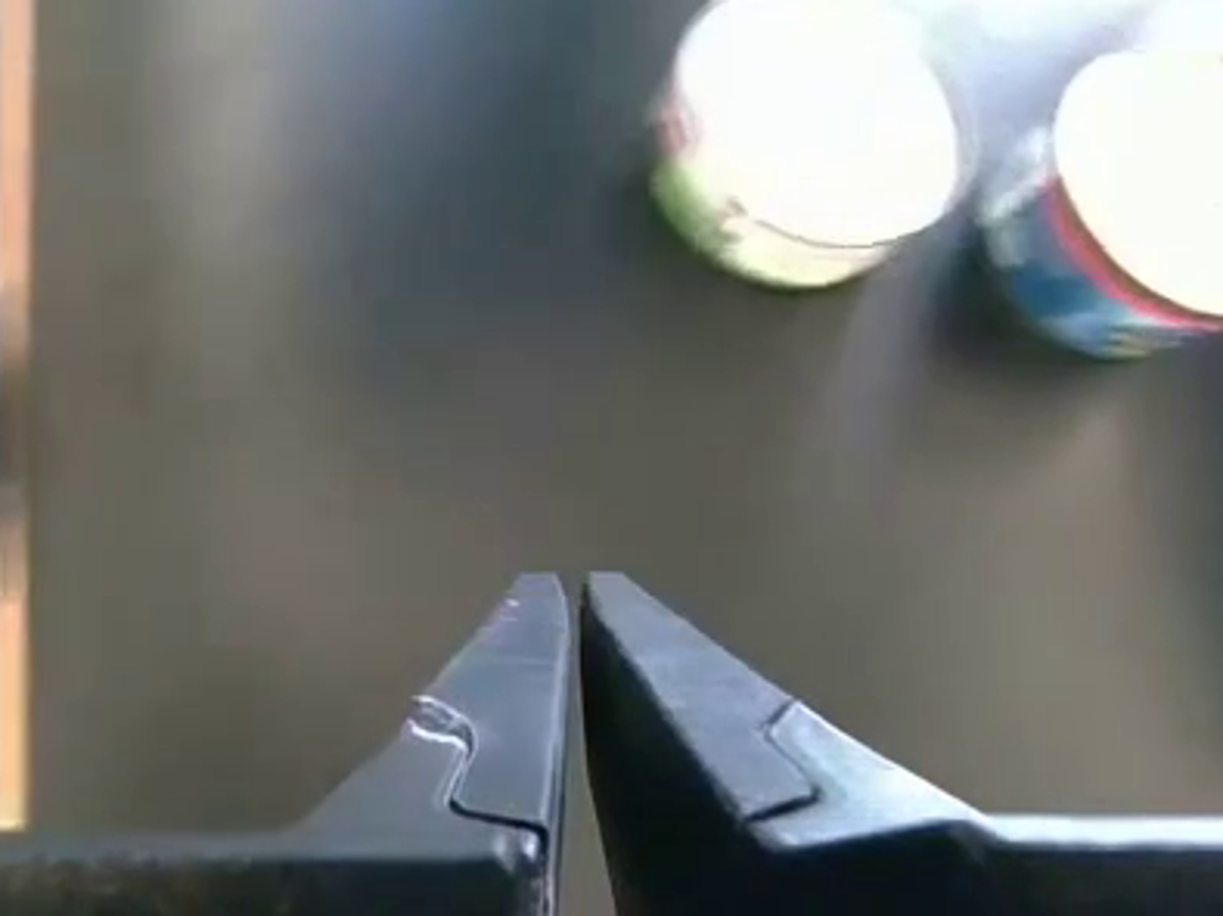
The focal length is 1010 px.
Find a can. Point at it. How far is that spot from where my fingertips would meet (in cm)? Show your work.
Where the fingertips would meet: at (595, 632), depth ≈ 10.9 cm
Can: at (805, 122), depth ≈ 28.3 cm
Ahead = object depth - fingertip depth = 28.3 - 10.9 = 17.4 cm
Right of the fingertips ≈ 7.6 cm
Down from the fingertips ≈ -11.4 cm
Distance = √(ahead² + right² + down²) = √(17.4² + 7.6² + (-11.4)²) = 22.1 cm
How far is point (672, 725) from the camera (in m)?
0.072
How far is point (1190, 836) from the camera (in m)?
0.037
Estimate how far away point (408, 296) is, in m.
0.274
